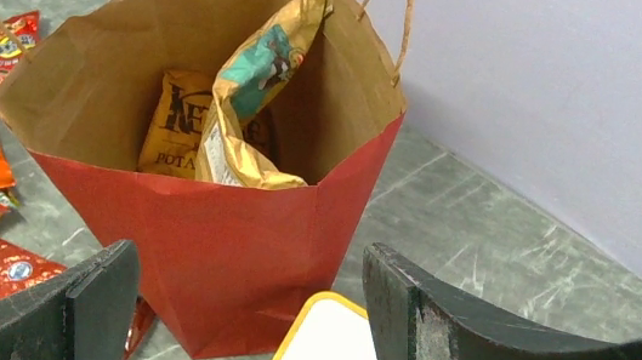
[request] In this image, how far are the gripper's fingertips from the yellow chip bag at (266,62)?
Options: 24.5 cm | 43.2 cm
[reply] 24.5 cm
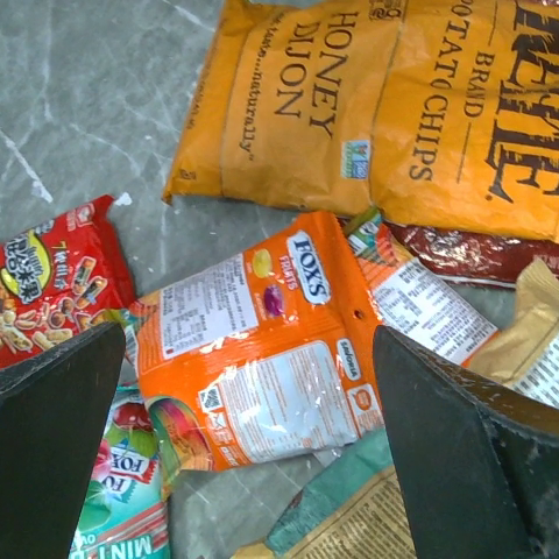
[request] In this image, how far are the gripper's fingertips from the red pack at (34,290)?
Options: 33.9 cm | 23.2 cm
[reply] 23.2 cm
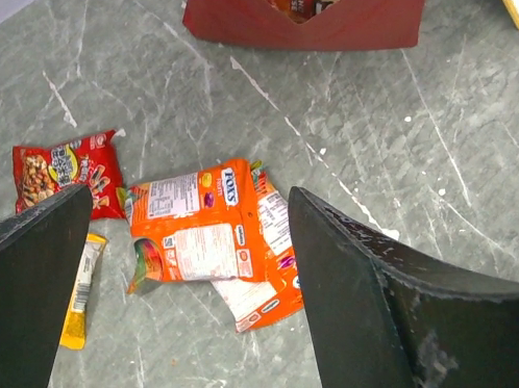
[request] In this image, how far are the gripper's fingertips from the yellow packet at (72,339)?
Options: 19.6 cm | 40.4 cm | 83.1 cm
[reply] 40.4 cm
